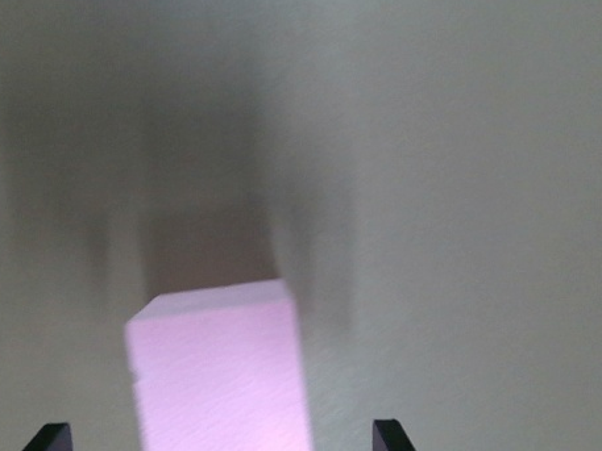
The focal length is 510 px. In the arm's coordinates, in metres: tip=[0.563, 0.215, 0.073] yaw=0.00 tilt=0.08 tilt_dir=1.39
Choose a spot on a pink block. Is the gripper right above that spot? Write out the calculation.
Pink block: at (219, 383)
Spot straight below the gripper: (225, 413)
Offset right in the image ≈ -0.002 m
Offset up in the image ≈ 0.011 m
Image right, in the arm's axes = (cos(yaw), sin(yaw)) = (cos(0.00), sin(0.00)) = (1.000, 0.000)
Image up, in the arm's axes = (-sin(yaw), cos(yaw)) = (0.000, 1.000)
Move = offset right × image right + offset up × image up = -0.002 × (1.000, 0.000) + 0.011 × (0.000, 1.000) = (-0.002, 0.011) m
Goal = tip + move = (0.563, 0.215) + (-0.002, 0.011) = (0.561, 0.226) m
Distance to move = √((-0.002)² + 0.011²) = 0.011 m
Lined up (within 0.02 m)? 0.011 < 0.02, so yes
